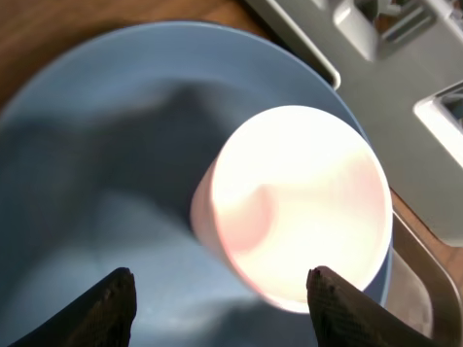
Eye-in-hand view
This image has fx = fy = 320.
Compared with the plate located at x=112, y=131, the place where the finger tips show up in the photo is lower.
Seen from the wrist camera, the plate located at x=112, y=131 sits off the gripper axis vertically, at 1.4 cm up.
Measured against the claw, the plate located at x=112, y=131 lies left.
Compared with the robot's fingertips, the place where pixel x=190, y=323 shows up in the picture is lower.
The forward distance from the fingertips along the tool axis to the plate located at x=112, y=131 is 9.9 cm.
